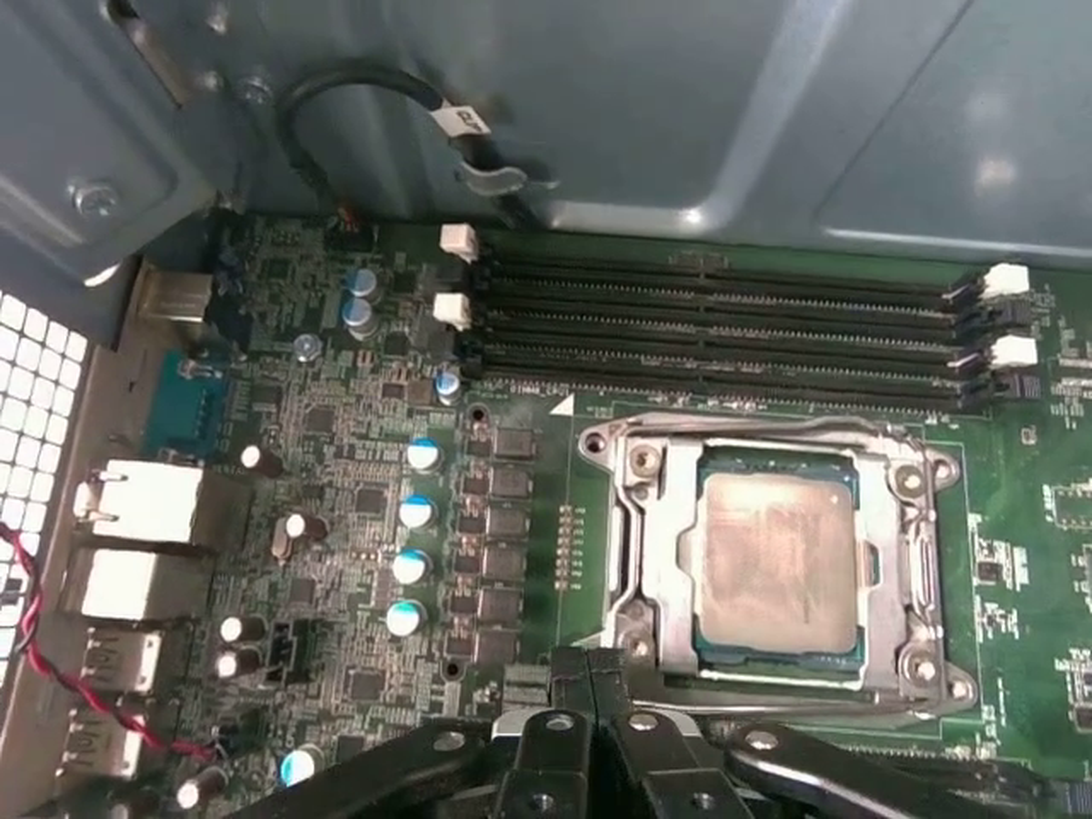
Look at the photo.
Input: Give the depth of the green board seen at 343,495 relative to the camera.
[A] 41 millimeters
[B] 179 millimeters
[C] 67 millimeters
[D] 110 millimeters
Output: B
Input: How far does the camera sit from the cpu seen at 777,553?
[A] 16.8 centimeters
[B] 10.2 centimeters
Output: A
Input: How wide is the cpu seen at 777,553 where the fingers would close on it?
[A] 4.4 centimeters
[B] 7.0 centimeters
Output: A
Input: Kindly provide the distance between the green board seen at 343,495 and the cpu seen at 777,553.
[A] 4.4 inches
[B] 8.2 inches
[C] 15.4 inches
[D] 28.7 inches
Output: A
